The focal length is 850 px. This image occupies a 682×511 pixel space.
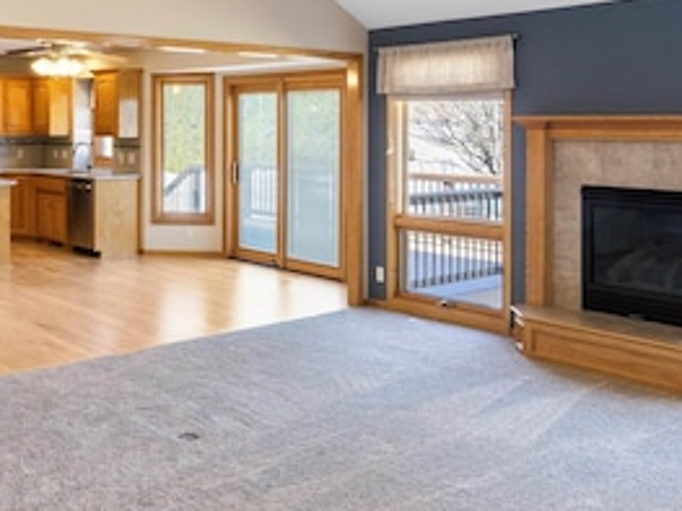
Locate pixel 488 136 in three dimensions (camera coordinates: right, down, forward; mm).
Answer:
(1102, -933, 6722)

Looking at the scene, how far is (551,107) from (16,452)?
13.6 feet

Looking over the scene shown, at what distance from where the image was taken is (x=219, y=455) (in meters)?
3.97

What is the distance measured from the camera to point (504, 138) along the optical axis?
6416 mm

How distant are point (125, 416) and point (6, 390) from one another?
818 millimetres

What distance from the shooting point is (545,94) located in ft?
20.0

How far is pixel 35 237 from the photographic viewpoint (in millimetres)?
10311

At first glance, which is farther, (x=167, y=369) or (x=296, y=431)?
(x=167, y=369)

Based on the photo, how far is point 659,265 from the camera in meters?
5.72

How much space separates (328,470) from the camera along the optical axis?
3876mm

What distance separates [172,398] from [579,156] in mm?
3149

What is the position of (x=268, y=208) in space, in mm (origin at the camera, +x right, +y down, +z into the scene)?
(-811, -517, 9254)

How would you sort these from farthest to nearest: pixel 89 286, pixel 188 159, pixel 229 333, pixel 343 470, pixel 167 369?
pixel 188 159
pixel 89 286
pixel 229 333
pixel 167 369
pixel 343 470

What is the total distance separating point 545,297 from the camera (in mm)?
6141

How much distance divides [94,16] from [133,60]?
4667mm

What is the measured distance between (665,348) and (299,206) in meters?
4.41

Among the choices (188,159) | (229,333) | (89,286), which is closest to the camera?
(229,333)

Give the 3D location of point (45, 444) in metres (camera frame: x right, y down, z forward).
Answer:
(-1.39, 0.89, 3.94)

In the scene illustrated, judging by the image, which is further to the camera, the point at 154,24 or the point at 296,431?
the point at 154,24

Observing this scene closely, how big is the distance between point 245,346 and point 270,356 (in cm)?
30

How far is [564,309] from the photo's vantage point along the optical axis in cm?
603

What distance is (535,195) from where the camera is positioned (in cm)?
608

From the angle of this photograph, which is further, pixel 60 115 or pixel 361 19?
pixel 60 115
